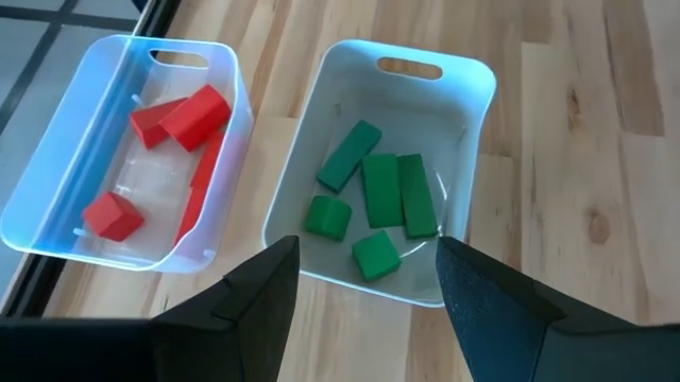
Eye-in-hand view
Operator: If this photo were printed as a transparency, would the red cube at 114,219 appear on the right or left when viewed face-down?
Robot: Right.
Operator: Which of the image's two halves, left or right, should you print if you want the red cube at 114,219 out of the print?
Robot: Right.
